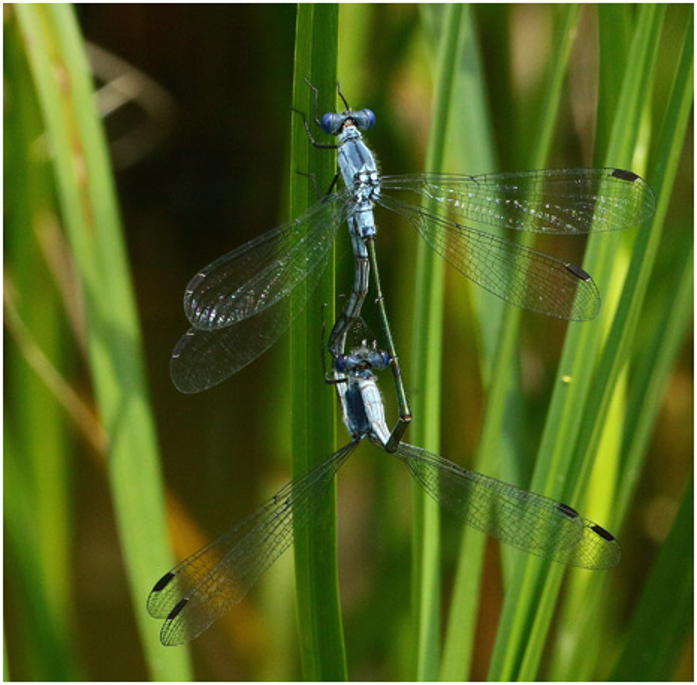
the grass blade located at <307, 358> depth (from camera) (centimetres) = 9.8
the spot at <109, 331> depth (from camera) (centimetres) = 12.0
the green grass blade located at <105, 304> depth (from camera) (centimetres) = 12.0
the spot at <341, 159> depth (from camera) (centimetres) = 10.2
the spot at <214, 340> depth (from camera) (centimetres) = 10.2
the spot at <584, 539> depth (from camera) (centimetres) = 11.1
